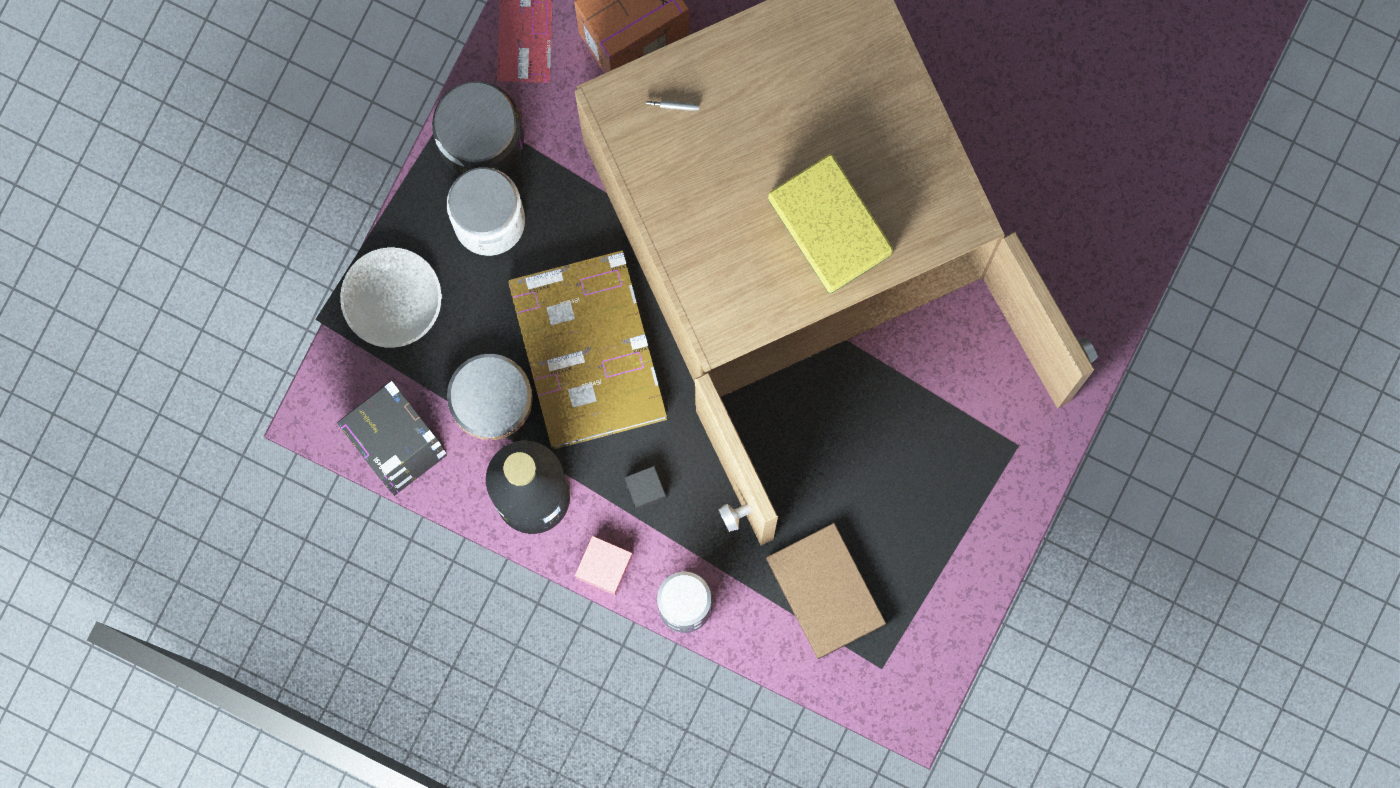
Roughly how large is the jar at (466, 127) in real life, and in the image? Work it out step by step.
True size ≈ 8.8 cm
Endpoints: (433, 129), (521, 125)
Size in the image = √((521 - 433)² + (129 - 125)²) = 88 px
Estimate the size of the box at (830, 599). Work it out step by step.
True size ≈ 11.3 cm
Endpoints: (800, 541), (852, 641)
Size in the image = √((852 - 800)² + (641 - 541)²) = 113 px
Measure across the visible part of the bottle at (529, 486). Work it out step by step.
True size ≈ 7.3 cm
Endpoints: (494, 504), (562, 470)
Size in the image = √((562 - 494)² + (504 - 470)²) = 76 px
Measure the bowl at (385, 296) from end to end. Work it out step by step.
True size ≈ 10.1 cm
Endpoints: (341, 292), (440, 303)
Size in the image = √((440 - 341)² + (303 - 292)²) = 100 px
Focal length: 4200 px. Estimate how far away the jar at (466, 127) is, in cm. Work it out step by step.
Depth = focal length · true size / size in the image = 4200 · 8.8 / 88 = 420.0 cm
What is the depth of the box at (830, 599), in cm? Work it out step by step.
Depth = focal length · true size / size in the image = 4200 · 11.3 / 113 = 420.0 cm
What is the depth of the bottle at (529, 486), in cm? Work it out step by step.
Depth = focal length · true size / size in the image = 4200 · 7.3 / 76 = 403.4 cm
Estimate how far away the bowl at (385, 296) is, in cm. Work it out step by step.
Depth = focal length · true size / size in the image = 4200 · 10.1 / 100 = 424.2 cm
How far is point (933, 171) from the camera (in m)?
4.004
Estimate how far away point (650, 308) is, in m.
4.274
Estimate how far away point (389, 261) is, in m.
4.271
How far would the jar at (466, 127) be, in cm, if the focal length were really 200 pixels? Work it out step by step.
Depth = focal length · true size / size in the image = 200 · 8.8 / 88 = 20.0 cm
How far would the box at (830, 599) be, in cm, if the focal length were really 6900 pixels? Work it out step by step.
Depth = focal length · true size / size in the image = 6900 · 11.3 / 113 = 690.0 cm
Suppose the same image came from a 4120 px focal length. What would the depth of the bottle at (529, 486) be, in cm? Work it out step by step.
Depth = focal length · true size / size in the image = 4120 · 7.3 / 76 = 395.7 cm
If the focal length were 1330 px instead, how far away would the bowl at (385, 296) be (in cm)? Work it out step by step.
Depth = focal length · true size / size in the image = 1330 · 10.1 / 100 = 134.3 cm
